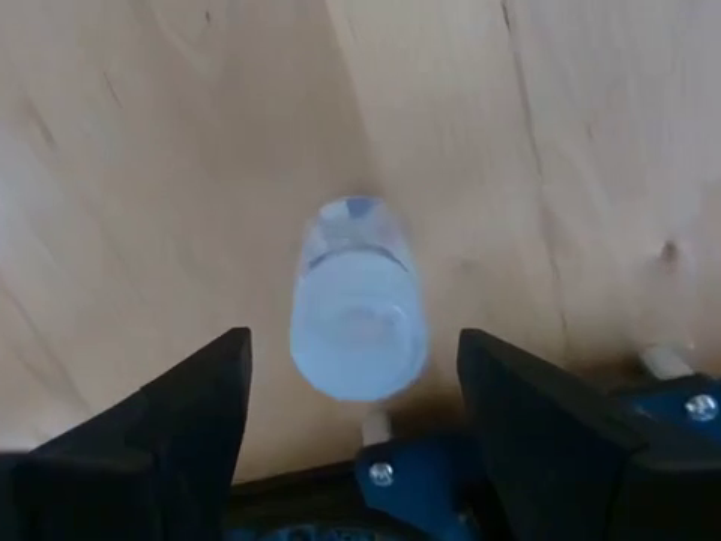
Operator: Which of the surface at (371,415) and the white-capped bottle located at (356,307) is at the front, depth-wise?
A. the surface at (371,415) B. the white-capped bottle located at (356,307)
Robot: B
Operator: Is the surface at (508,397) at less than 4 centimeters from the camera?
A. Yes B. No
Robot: B
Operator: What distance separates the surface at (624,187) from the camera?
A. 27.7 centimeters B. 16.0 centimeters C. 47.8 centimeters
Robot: B
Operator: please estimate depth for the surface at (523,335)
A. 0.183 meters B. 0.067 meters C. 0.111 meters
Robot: A
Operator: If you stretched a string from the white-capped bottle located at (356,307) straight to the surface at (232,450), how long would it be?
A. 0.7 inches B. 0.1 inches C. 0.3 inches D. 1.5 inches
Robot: D
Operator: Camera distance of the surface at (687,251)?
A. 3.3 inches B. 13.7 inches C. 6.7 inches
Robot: C
